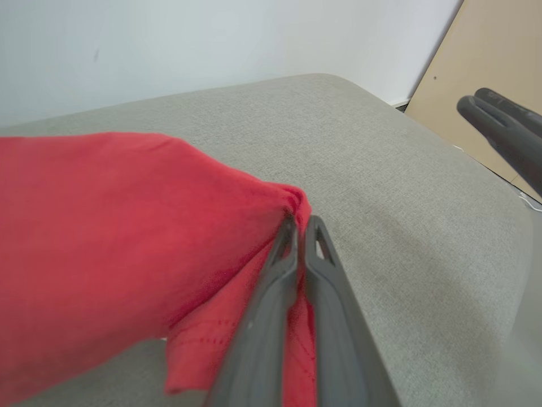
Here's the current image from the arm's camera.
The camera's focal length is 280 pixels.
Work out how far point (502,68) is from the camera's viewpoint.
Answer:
Point (502,68) has a depth from the camera of 874 millimetres.
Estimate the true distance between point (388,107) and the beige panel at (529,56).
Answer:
The distance separating point (388,107) and the beige panel at (529,56) is roughly 796 millimetres.
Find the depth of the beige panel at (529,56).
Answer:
The photo places the beige panel at (529,56) at a depth of 803 millimetres.
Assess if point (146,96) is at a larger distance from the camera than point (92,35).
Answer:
yes
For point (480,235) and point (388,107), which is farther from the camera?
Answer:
Comparing point (388,107) and point (480,235), the more distant object is point (388,107).
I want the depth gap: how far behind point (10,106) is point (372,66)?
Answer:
Seen from the camera, point (372,66) lies further off than point (10,106) by about 470 millimetres.
